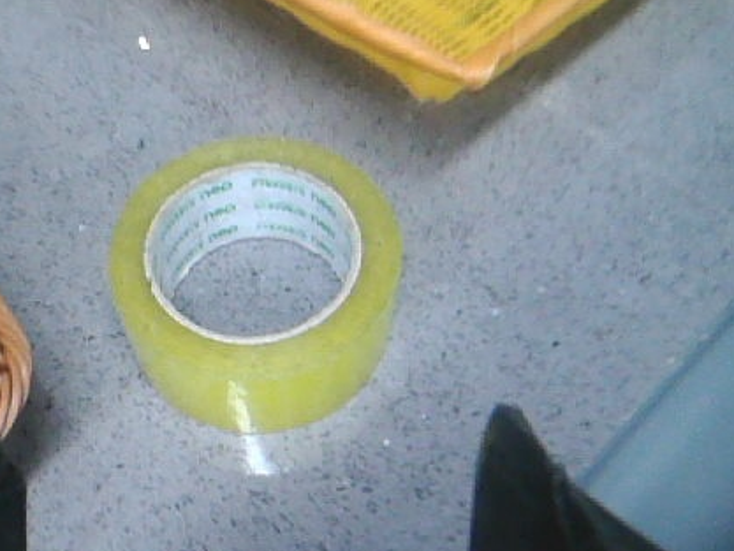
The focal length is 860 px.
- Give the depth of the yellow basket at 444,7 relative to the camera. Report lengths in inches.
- around 17.0 inches
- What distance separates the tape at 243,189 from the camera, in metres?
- around 0.352 metres
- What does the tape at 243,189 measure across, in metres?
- around 0.103 metres
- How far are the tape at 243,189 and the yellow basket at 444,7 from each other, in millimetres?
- around 162 millimetres
